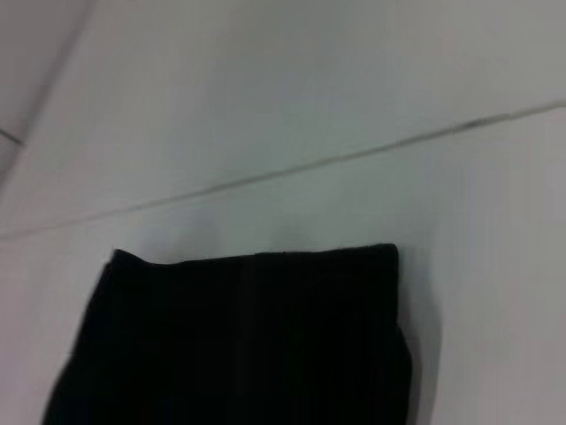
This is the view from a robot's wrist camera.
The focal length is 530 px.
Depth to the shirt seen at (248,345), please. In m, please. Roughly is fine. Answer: approx. 0.35 metres
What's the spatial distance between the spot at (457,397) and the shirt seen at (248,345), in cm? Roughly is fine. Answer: approx. 14 centimetres
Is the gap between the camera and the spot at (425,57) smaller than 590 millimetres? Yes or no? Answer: yes
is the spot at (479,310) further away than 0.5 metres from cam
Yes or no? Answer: no
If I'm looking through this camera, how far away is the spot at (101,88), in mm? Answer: approx. 743 millimetres
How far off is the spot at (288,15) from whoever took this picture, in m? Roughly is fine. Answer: approx. 0.54 metres
